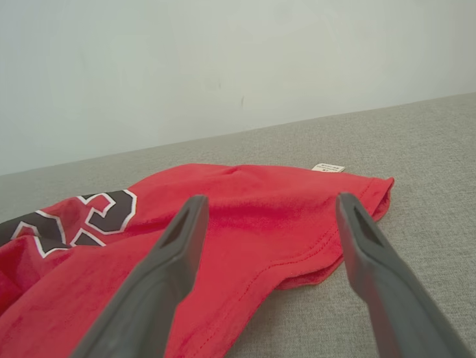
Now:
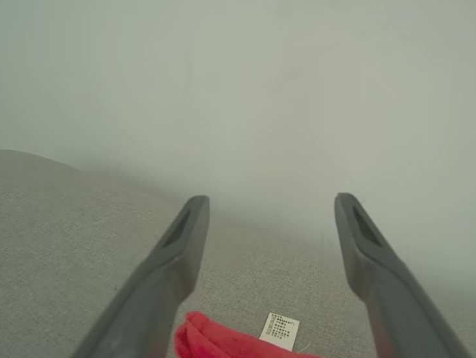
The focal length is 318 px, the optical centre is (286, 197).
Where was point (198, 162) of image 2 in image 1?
[108, 137]
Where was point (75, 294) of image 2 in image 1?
[47, 194]
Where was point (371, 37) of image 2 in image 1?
out of view
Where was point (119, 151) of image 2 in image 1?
[40, 158]
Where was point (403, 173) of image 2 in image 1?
[247, 80]
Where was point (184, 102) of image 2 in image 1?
[80, 93]
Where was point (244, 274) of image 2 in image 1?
[156, 154]
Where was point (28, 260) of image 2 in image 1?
[4, 199]
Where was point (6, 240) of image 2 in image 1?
out of view
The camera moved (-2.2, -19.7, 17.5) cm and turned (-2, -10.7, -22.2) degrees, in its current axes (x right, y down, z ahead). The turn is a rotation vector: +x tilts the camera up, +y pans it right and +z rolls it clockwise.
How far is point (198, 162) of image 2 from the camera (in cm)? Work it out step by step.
Match in image 1: (108, 137)
Lens distortion: small
With the camera's turn undone = (108, 137) rotated by (2, 10.7, 22.2) degrees = (211, 82)
Shift in y = 82 - 162 = -80 px
Pixels from centre = 82 - 197 = -115 px
Depth = (focal length * move down - pixels from centre * move ahead) / shift = (318 * (-19.7) - (-115) * 17.5) / (-80) = (-6264.6 - (-2012.5)) / (-80) = -4252.1 / (-80) = 53.2 cm
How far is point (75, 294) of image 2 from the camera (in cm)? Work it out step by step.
Match in image 1: (47, 194)
Lens distortion: too large to triangulate
Depth by eye ~ 26.1 cm
